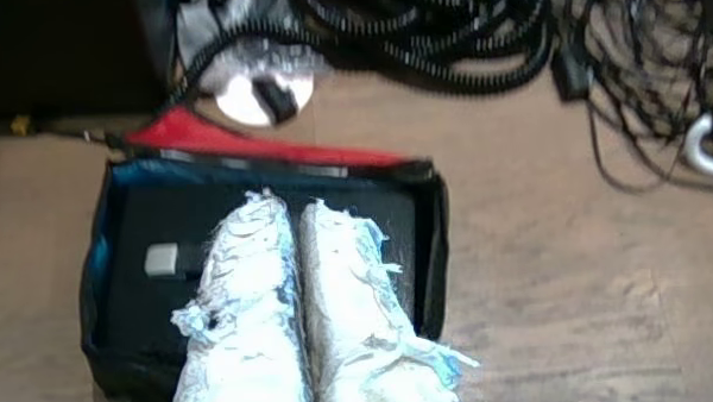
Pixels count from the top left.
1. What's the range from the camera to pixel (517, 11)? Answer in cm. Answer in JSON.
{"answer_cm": 94}
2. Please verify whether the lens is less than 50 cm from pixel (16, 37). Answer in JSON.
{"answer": false}
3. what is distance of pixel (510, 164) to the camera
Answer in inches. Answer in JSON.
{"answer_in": 35}
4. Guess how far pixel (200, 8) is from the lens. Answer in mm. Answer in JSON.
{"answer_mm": 922}
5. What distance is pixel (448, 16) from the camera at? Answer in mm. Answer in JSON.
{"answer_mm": 935}
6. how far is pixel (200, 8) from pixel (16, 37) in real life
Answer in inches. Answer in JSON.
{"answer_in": 9}
